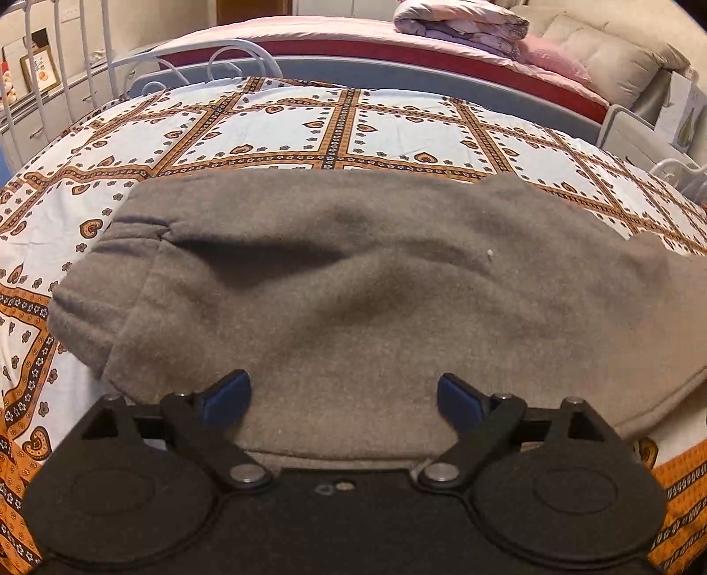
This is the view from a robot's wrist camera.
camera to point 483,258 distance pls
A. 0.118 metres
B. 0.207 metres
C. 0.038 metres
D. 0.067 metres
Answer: B
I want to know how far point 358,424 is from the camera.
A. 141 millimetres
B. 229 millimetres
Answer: A
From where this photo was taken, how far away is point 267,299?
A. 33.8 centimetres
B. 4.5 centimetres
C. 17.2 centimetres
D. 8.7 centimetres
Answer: C
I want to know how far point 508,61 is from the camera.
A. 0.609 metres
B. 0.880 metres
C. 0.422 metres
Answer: B
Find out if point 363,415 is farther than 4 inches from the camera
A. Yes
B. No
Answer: A
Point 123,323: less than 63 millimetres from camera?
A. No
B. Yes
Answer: A
